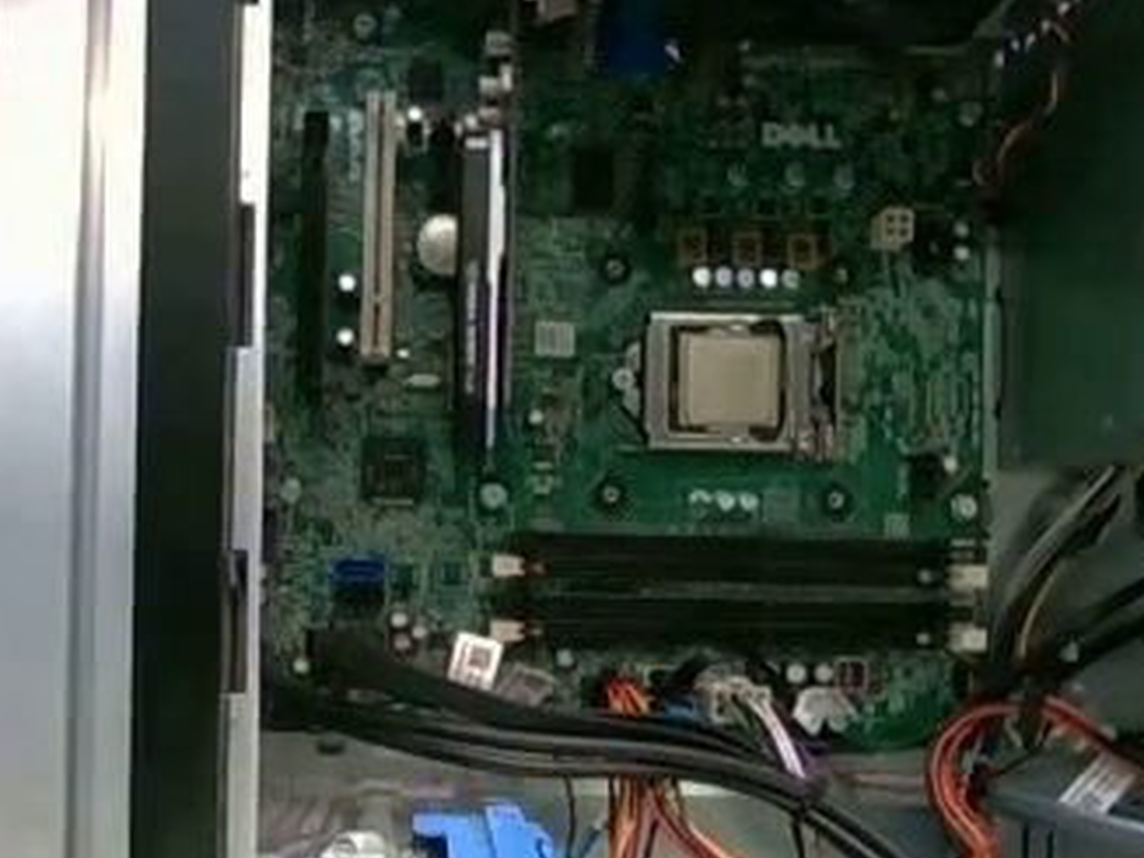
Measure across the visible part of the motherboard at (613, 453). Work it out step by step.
Physical size ≈ 20.8 cm
Edge pixels: (588, 682), (657, 55)
Apparent size = √((657 - 588)² + (682 - 55)²) = 631 px
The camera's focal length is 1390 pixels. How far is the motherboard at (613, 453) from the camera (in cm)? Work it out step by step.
Depth = focal length × physical size / apparent size = 1390 × 20.8 / 631 = 45.8 cm
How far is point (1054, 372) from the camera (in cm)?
43.0
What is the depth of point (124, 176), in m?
0.468
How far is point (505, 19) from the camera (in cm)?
45.1
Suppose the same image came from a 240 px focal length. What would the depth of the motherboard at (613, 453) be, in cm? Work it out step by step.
Depth = focal length × physical size / apparent size = 240 × 20.8 / 631 = 7.9 cm
